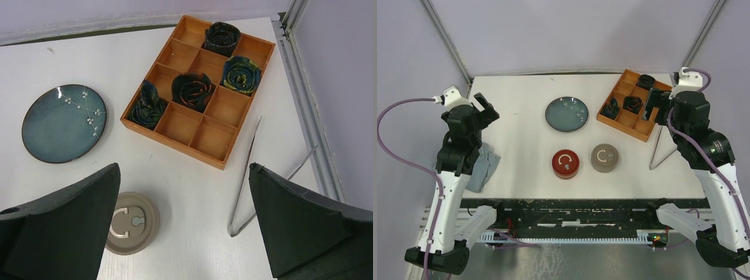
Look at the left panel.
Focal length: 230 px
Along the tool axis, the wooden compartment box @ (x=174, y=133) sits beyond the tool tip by 27.8 cm.
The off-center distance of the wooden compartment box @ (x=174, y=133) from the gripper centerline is 2.4 cm left.
